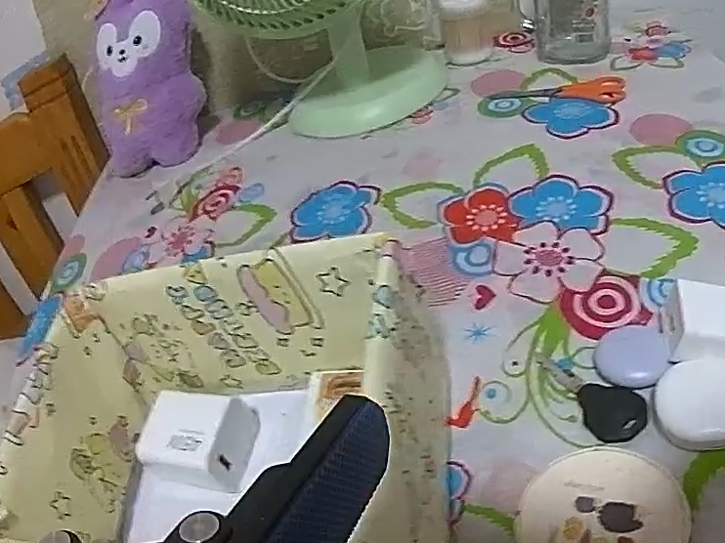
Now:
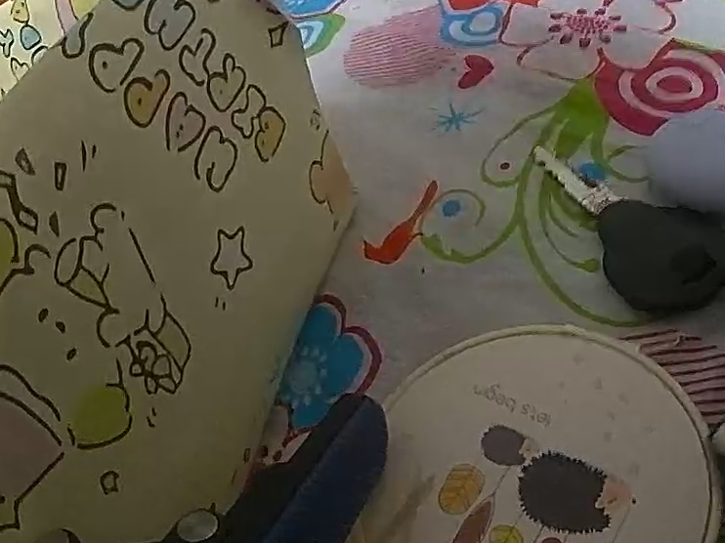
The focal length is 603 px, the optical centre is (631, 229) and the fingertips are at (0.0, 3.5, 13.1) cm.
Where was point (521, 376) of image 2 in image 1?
[582, 473]
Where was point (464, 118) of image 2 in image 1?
[483, 331]
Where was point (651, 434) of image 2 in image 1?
[649, 485]
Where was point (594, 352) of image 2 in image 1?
[613, 456]
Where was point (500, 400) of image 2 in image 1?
[576, 485]
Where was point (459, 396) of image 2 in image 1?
[557, 487]
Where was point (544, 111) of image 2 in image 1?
[532, 325]
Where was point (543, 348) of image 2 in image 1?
[589, 458]
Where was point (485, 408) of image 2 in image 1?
[570, 490]
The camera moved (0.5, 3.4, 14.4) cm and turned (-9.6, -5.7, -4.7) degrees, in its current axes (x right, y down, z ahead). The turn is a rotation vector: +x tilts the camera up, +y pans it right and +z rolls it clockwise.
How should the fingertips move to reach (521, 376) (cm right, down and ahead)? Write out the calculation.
Match in image 1: (582, 473)
Lens distortion: too large to triangulate
Depth ~ 12.0 cm
Right of the camera = (x - centre x) * depth / focal length = (521 - 631) * 12.0 / 603 = -2.2 cm
Down from the camera = (y - centre y) * depth / focal length = (376 - 229) * 12.0 / 603 = 2.9 cm
Offset = (right, down, depth) - fingertips = (-2.2, 2.9, 12.0) - (0.0, 3.5, 13.1) = (-2.2, -0.6, -1.1) cm
Is that point where the fingertips would close? maybe
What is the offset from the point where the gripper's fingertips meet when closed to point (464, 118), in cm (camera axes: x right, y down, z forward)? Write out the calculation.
Match in image 1: (483, 331)
Lens distortion: too large to triangulate
Depth ~ 19.2 cm
Right of the camera ~ -5.5 cm
Down from the camera ~ -3.7 cm
Offset = (right, down, depth) - fingertips = (-5.5, -3.7, 19.2) - (0.0, 3.5, 13.1) = (-5.5, -7.2, 6.1) cm
Is that point where the fingertips would close? no
